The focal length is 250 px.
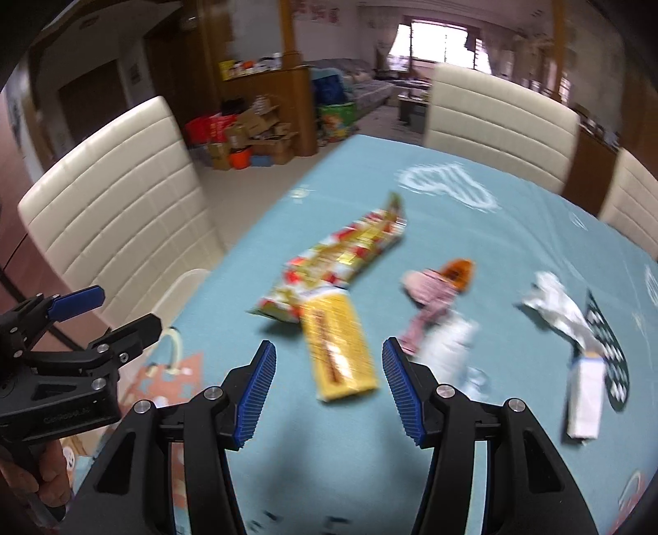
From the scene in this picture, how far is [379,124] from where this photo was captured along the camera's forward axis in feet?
9.033

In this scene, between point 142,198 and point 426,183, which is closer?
point 426,183

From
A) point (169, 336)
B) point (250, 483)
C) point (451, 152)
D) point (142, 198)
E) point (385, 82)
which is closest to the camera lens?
point (250, 483)

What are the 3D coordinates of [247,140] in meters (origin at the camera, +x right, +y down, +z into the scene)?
(-0.726, -1.243, 1.939)

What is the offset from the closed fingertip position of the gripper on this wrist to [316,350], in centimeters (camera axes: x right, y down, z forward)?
(-1.0, 1.3, 4.3)

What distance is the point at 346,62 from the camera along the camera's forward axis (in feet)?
10.893

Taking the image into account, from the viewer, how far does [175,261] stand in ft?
1.778

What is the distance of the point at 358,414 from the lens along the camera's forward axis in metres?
0.164

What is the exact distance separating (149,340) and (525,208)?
492mm

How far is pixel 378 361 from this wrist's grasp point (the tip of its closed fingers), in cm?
7.6

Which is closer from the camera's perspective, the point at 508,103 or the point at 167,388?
the point at 167,388

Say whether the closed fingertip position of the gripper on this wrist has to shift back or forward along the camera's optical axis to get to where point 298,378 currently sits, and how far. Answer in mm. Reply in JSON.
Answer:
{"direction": "forward", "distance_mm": 55}

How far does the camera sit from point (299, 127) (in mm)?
1934

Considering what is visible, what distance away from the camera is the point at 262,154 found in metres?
2.042

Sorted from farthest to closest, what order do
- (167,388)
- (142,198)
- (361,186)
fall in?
1. (142,198)
2. (361,186)
3. (167,388)

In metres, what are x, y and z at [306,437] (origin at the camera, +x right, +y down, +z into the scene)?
(-0.016, 0.112, 0.155)

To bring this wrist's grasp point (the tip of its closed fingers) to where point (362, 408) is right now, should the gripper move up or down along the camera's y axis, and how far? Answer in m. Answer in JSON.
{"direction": "down", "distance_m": 0.057}

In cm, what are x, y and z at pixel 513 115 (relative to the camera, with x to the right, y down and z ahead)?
(43.0, -38.4, 37.6)

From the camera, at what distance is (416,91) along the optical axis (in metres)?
3.030

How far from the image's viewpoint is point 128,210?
388mm

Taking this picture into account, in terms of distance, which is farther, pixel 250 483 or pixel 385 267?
pixel 385 267

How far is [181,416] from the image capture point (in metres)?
0.066

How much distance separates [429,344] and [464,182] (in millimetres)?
320

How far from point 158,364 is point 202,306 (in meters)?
0.075

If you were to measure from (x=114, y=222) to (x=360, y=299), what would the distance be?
1.645 ft

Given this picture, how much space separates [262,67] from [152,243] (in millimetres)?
2152

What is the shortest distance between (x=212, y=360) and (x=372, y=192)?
0.939ft
